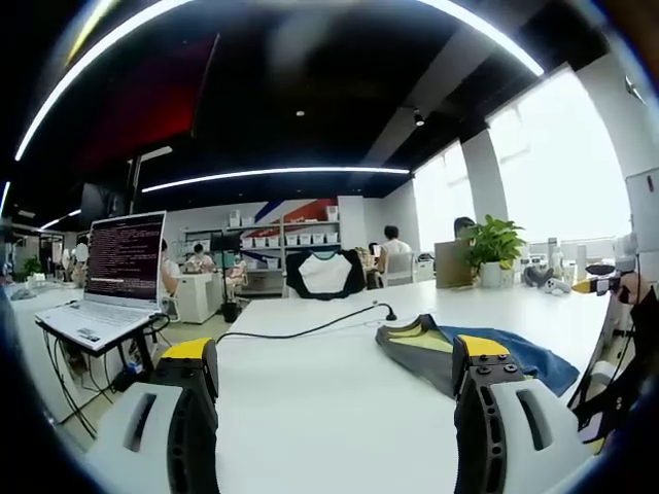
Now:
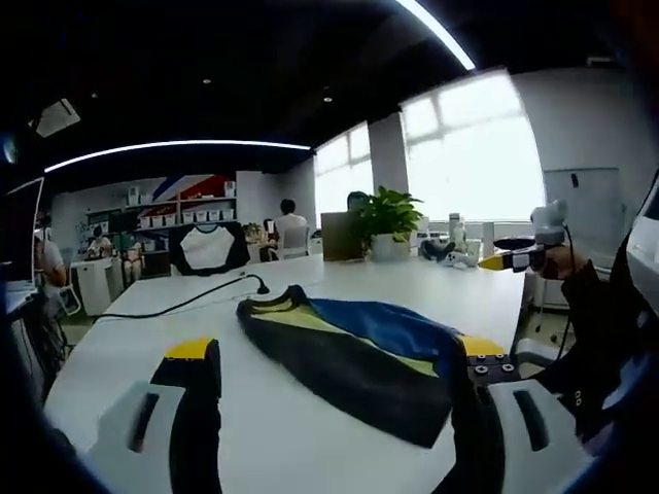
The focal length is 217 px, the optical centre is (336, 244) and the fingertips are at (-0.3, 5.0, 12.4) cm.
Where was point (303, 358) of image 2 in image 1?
[442, 375]
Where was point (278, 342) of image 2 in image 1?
[418, 362]
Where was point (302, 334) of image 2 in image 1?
[437, 356]
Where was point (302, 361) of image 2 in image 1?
[441, 376]
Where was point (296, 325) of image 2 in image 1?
[431, 348]
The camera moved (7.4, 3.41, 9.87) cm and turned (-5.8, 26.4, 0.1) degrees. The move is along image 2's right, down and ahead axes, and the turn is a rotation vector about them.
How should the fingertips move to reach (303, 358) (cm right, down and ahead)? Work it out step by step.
In image 1: (442, 375)
Lens distortion: too large to triangulate
Depth by eye ≈ 26.1 cm
Right of the camera ≈ -4.5 cm
Down from the camera ≈ 15.5 cm
From the fingertips = (right, down, depth) - fingertips = (-4.5, 15.5, 26.1) - (-0.3, 5.0, 12.4) = (-4.2, 10.5, 13.7) cm
Between the fingers? no
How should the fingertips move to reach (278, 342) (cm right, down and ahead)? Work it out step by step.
In image 1: (418, 362)
Lens distortion: too large to triangulate
Depth by eye ≈ 30.3 cm
Right of the camera ≈ -9.0 cm
Down from the camera ≈ 15.2 cm
From the fingertips = (right, down, depth) - fingertips = (-9.0, 15.2, 30.3) - (-0.3, 5.0, 12.4) = (-8.7, 10.2, 17.9) cm
Between the fingers? no
